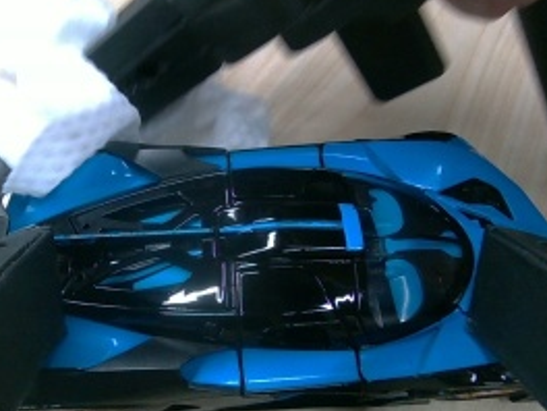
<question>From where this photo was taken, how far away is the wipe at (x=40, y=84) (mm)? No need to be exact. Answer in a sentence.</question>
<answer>The photo places the wipe at (x=40, y=84) at a depth of 100 mm.</answer>
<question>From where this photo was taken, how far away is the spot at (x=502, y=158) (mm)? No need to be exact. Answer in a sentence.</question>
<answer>The photo places the spot at (x=502, y=158) at a depth of 161 mm.</answer>
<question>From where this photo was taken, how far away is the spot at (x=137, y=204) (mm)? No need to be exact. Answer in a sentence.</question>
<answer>The photo places the spot at (x=137, y=204) at a depth of 101 mm.</answer>
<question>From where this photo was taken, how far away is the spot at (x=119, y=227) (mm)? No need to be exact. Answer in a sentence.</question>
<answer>The photo places the spot at (x=119, y=227) at a depth of 94 mm.</answer>
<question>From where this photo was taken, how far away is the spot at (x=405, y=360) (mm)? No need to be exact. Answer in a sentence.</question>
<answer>The photo places the spot at (x=405, y=360) at a depth of 95 mm.</answer>
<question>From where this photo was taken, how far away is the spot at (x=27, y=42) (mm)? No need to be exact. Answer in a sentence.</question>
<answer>The photo places the spot at (x=27, y=42) at a depth of 105 mm.</answer>
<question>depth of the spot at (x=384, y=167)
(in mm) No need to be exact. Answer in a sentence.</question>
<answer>Seen from the camera, the spot at (x=384, y=167) lies at a depth of 119 mm.</answer>
